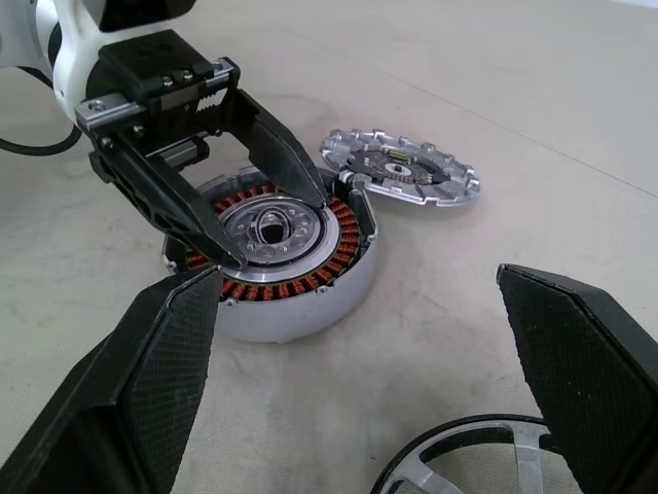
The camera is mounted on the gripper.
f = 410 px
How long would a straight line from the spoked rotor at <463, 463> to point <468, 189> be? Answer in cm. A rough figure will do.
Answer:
Roughly 14 cm.
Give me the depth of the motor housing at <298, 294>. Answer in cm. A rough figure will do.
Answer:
The motor housing at <298, 294> sits about 15 cm away.
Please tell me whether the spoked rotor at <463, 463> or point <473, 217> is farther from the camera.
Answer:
Point <473, 217> sits farther back.
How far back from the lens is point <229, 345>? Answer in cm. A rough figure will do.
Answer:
About 17 cm from the camera.
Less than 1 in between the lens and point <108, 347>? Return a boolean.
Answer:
false
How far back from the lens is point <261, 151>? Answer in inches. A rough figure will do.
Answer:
Somewhere near 8 in.
